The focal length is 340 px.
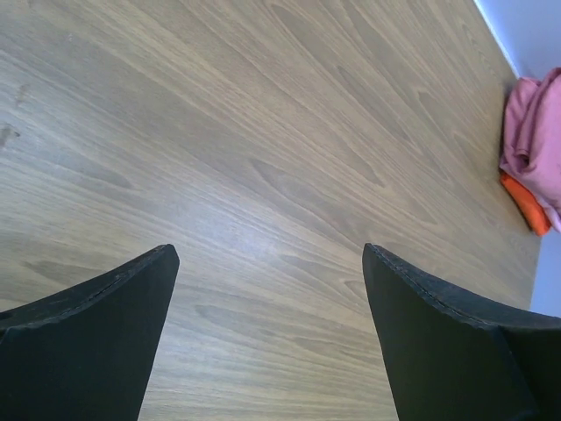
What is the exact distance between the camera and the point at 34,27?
214mm

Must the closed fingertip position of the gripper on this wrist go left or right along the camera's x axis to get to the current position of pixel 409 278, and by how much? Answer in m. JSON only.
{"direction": "right", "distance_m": 0.044}

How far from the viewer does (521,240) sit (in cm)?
69.6

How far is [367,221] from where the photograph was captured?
0.404 metres

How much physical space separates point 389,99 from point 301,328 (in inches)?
11.56

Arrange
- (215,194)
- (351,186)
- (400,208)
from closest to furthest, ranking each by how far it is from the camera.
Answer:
(215,194) → (351,186) → (400,208)

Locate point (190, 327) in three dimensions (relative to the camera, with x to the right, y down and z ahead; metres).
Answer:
(-0.075, 0.091, 0.279)

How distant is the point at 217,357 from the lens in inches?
11.54

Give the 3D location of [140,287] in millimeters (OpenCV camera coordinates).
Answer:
(-48, 24, 115)

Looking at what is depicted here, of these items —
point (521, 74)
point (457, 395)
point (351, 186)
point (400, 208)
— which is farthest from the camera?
point (521, 74)

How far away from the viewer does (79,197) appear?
0.230 meters

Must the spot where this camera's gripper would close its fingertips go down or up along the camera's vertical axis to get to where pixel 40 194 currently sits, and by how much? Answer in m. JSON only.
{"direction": "up", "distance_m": 0.030}

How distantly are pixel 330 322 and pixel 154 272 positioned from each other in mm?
281

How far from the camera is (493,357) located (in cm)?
6.0

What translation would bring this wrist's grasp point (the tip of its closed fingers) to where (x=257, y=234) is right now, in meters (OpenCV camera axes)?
(-0.018, 0.001, 0.164)

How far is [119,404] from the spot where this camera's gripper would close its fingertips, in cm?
7.6

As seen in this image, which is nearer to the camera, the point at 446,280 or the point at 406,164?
the point at 406,164

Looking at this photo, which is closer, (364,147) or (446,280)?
(364,147)

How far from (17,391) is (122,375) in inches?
1.62

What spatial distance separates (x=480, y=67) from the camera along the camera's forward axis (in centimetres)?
57.4

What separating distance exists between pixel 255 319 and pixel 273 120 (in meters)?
0.186

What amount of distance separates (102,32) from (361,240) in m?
0.313

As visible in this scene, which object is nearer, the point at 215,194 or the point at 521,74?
the point at 215,194

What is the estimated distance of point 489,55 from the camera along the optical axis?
1.943ft

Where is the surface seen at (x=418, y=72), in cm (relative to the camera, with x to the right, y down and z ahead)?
(18.4, -19.4, 46.2)

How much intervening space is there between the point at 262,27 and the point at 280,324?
0.280 metres

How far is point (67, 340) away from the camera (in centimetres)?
7.6
